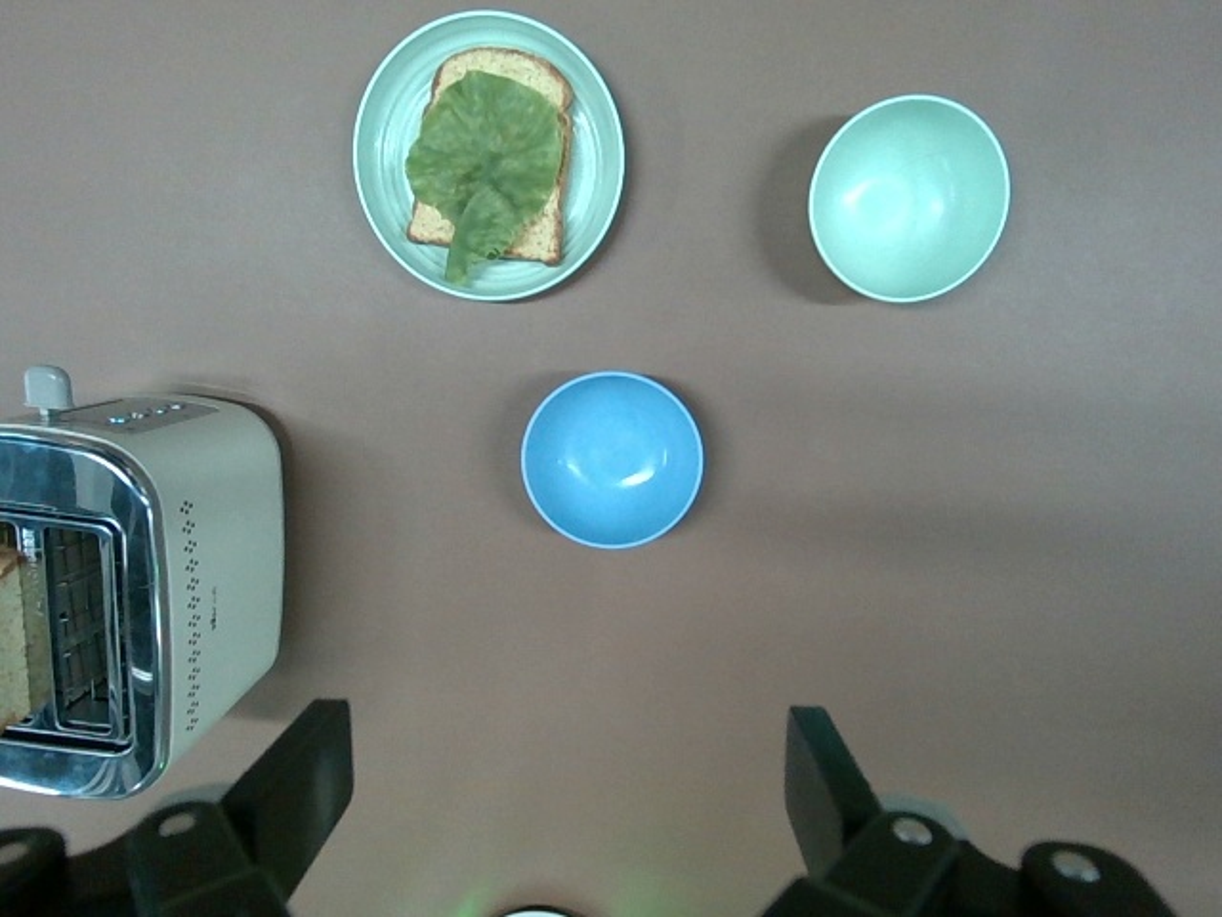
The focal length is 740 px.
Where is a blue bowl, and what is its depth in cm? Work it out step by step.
Pixel: (613, 449)
Edge pixels: (522, 459), (701, 459)
Apparent span = 701 - 522 = 179 px
Actual span: about 13.7 cm
Distance from the camera = focal length * actual span / apparent span = 740 * 13.7 / 179 = 56.6 cm
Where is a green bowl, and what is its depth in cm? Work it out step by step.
Pixel: (909, 186)
Edge pixels: (908, 96), (908, 300)
Apparent span = 300 - 96 = 204 px
Actual span: about 13.6 cm
Distance from the camera = focal length * actual span / apparent span = 740 * 13.6 / 204 = 49.3 cm
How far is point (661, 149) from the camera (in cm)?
55.2
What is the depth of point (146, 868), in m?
0.095
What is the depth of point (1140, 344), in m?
0.565
